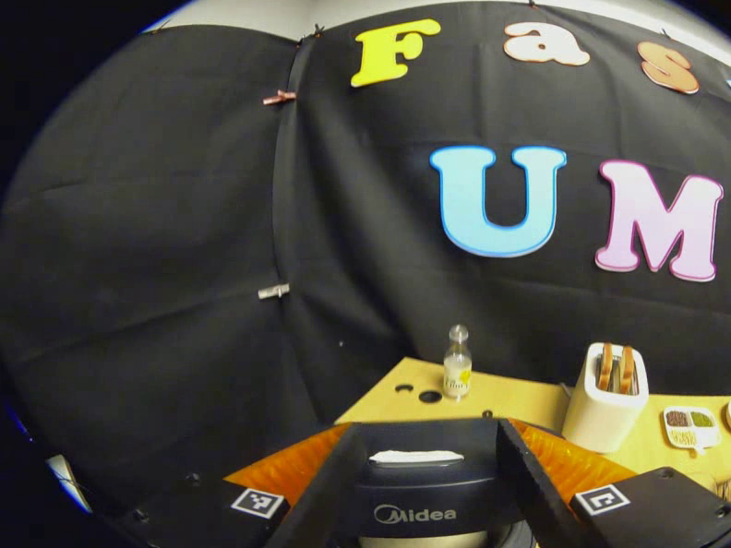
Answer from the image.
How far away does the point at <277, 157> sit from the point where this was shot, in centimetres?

87.0 cm.

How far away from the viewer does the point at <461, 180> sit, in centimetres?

65.6 cm.

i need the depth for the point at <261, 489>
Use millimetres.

74 mm.

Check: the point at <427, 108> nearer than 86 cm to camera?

Yep.

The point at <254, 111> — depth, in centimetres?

76.5 cm.

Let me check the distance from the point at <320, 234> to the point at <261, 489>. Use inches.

32.8 in.

